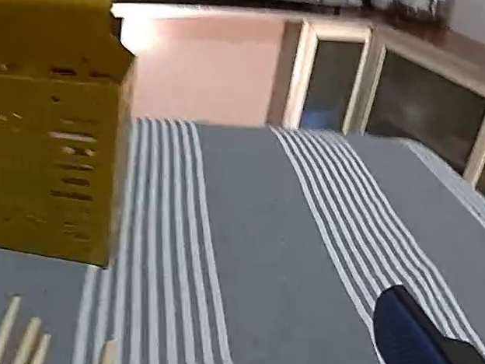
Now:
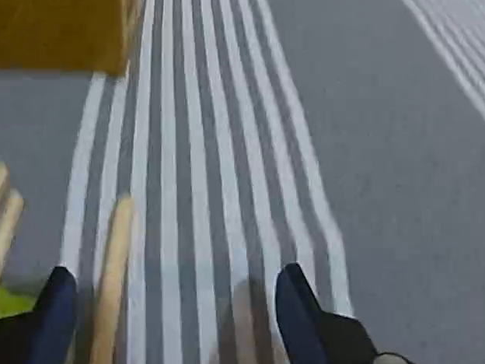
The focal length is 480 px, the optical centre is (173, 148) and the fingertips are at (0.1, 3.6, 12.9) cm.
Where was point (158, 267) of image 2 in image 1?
out of view
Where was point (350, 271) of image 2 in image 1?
out of view
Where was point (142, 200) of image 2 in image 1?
[120, 344]
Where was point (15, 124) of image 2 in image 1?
[36, 291]
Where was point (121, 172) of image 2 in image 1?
[107, 327]
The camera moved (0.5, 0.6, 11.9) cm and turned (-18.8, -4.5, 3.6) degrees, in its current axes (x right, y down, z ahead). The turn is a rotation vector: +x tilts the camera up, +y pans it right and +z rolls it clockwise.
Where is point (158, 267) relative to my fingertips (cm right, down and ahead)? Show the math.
Match in image 1: out of view, so can't triangulate
Depth ≈ 14.1 cm
Right of the camera = (x − centre x) × depth ÷ focal length = (158 − 173) × 14.1 ÷ 480 = -0.4 cm
Down from the camera = (y − centre y) × depth ÷ focal length = (267 − 148) × 14.1 ÷ 480 = 3.5 cm
From the fingertips = (right, down, depth) − fingertips = (-0.4, 3.5, 14.1) − (0.1, 3.6, 12.9) = (-0.5, -0.1, 1.2) cm
Between the fingers? maybe
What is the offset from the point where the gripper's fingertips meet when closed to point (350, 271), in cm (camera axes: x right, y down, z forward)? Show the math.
Match in image 1: out of view, so can't triangulate
Depth ≈ 14.0 cm
Right of the camera ≈ 5.6 cm
Down from the camera ≈ 3.8 cm
From the fingertips = (right, down, depth) − fingertips = (5.6, 3.8, 14.0) − (0.1, 3.6, 12.9) = (5.5, 0.2, 1.1) cm
Between the fingers? no
